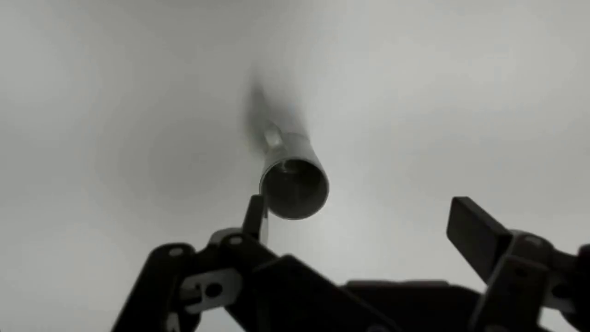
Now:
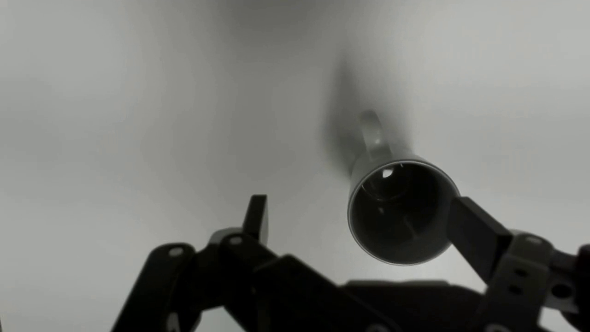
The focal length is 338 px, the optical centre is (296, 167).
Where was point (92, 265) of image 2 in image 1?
[65, 237]
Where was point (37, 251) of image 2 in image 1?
[11, 230]
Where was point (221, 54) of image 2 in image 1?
[159, 68]
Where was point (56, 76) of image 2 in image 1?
[12, 86]
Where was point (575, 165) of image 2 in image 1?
[413, 140]
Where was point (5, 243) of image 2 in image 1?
out of view
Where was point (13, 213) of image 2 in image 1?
out of view
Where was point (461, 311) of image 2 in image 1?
on the gripper
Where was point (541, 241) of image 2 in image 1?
on the gripper
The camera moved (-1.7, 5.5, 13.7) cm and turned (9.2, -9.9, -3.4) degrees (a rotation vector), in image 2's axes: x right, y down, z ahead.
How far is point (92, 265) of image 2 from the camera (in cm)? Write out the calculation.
Same point in image 1: (65, 237)
Lens distortion: small
Without the rotation = (65, 237) rotated by (-9.2, 9.9, 3.4) degrees = (130, 275)
Parallax in x = 130 - 92 = 38 px
Pixels from centre = 130 - 296 = -166 px
Depth = (focal length * move right - pixels from centre * move ahead) / parallax = (338 * (-1.7) - (-166) * 13.7) / 38 = (-574.6 - (-2274.2)) / 38 = 1699.6 / 38 = 44.7 cm
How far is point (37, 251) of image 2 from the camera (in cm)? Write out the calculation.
Same point in image 1: (11, 230)
Lens distortion: small
Without the rotation = (11, 230) rotated by (-9.2, 9.9, 3.4) degrees = (87, 263)
Parallax in x = 87 - 37 = 50 px
Pixels from centre = 87 - 296 = -209 px
Depth = (focal length * move right - pixels from centre * move ahead) / parallax = (338 * (-1.7) - (-209) * 13.7) / 50 = (-574.6 - (-2863.3)) / 50 = 2288.7 / 50 = 45.8 cm
